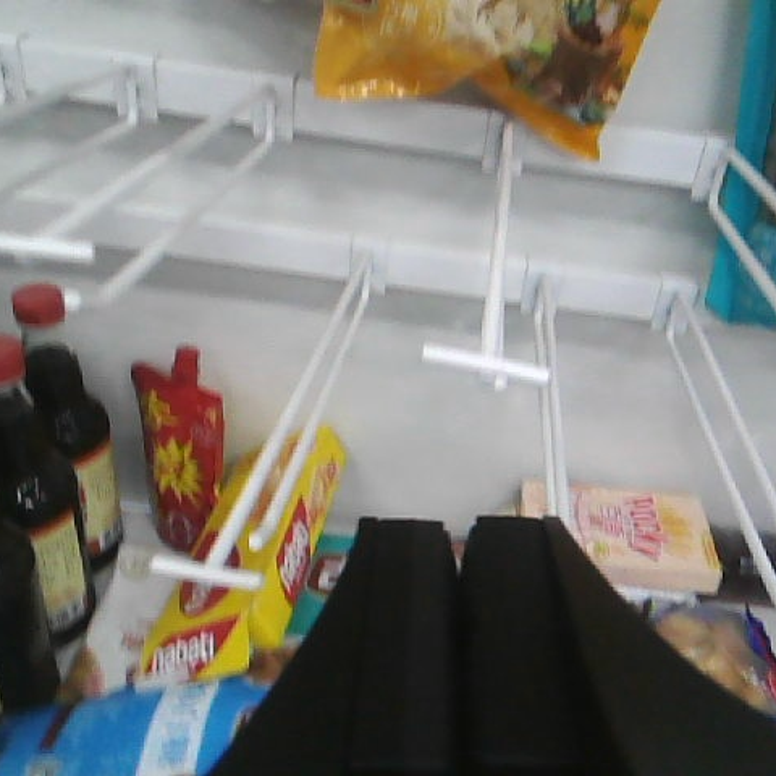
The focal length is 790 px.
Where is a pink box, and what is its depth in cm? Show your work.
Position in the image: (634, 535)
Opposite edges: (641, 588), (649, 491)
Size in the image = sqrt((649 - 641)**2 + (588 - 491)**2) = 97 px
Physical size ~ 8.2 cm
Depth = focal length * physical size / size in the image = 790 * 8.2 / 97 = 66.8 cm
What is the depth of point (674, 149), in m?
0.502
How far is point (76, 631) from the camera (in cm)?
57.0
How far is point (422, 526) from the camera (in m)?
0.107
